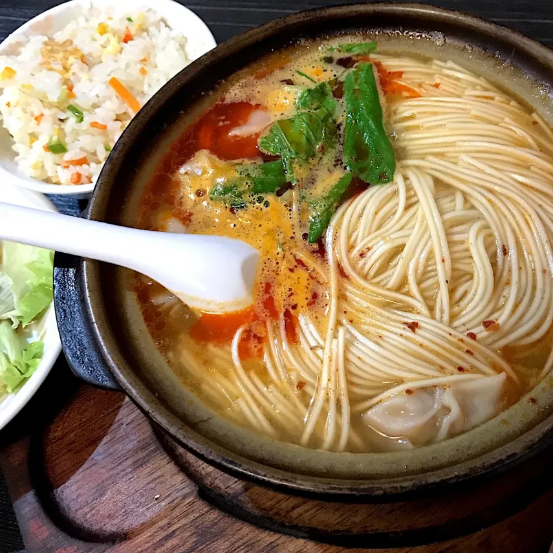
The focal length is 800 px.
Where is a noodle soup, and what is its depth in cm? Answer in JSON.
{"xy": [374, 248], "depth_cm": 31.4}
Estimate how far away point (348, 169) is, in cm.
33.0
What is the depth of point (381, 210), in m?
0.322
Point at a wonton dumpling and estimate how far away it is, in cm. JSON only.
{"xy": [407, 416], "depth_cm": 27.8}
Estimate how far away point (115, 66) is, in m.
0.425
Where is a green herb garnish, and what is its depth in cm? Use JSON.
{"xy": [366, 129], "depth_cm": 33.2}
